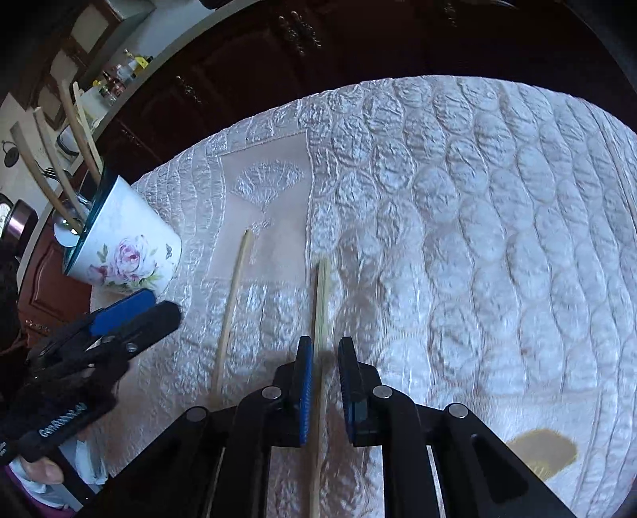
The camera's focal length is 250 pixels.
Which lies at a shorter distance from the camera: pixel 521,339 or pixel 301,283?
pixel 521,339

How far is pixel 333,94 from where the picture was taken?
about 16.3 centimeters

Could you work out the distance between pixel 386,216 and pixel 301,283?
about 7.3 centimeters

How far is pixel 386,216 from me, looking through this camera?
about 15.6 centimeters

Work out how far pixel 315,432 is from the camera's viewpoint.
about 12.0 centimeters

